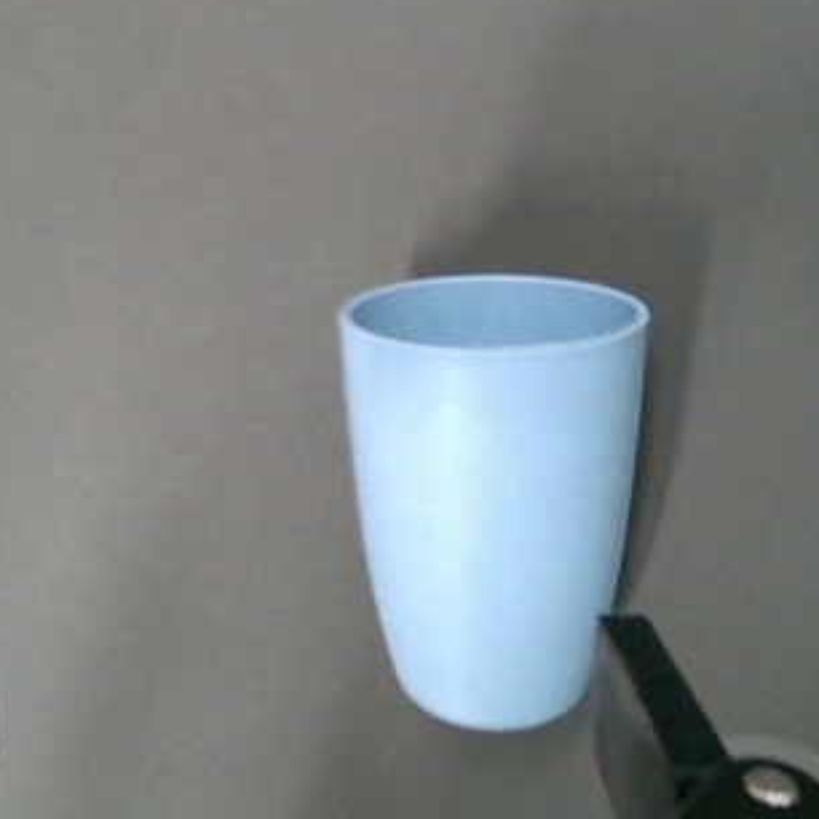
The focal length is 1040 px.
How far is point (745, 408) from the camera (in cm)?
30.0
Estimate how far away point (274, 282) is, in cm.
31.5
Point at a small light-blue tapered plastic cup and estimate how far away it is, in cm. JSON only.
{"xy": [488, 384], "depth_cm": 24.5}
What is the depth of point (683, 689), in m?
0.128
